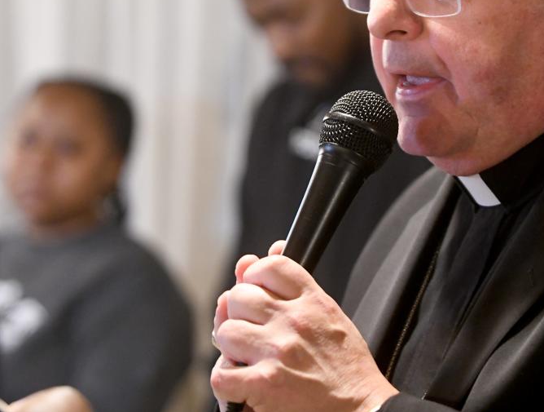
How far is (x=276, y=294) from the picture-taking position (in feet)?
3.53

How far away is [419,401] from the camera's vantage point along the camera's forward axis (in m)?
1.04

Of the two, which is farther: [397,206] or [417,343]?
[397,206]

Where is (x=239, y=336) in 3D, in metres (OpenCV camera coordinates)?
(-0.03, 0.13, 1.06)

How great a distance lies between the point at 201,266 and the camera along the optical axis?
3.53m

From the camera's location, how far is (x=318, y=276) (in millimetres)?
2030

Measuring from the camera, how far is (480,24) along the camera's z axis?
1179 millimetres

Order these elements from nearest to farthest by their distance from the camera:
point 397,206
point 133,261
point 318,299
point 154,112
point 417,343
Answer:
point 318,299, point 417,343, point 397,206, point 133,261, point 154,112

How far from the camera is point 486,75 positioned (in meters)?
1.19

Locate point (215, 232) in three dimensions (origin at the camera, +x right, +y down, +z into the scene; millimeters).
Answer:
(-186, 85, 3519)

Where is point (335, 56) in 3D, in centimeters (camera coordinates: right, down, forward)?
(16, -37, 262)

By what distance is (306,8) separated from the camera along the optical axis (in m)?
2.69

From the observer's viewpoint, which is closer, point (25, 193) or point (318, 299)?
point (318, 299)

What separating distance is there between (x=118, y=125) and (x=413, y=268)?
6.95 ft

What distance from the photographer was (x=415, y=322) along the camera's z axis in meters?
1.32

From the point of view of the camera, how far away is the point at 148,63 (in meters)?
3.57

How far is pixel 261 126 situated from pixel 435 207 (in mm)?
1705

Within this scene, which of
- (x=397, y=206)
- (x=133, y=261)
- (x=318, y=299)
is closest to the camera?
(x=318, y=299)

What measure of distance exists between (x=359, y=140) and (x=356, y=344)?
0.81 ft

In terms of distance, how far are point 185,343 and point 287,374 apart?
79.3 inches

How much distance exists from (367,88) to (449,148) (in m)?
1.10

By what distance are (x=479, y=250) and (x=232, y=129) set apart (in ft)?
7.22

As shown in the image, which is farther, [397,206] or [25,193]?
[25,193]
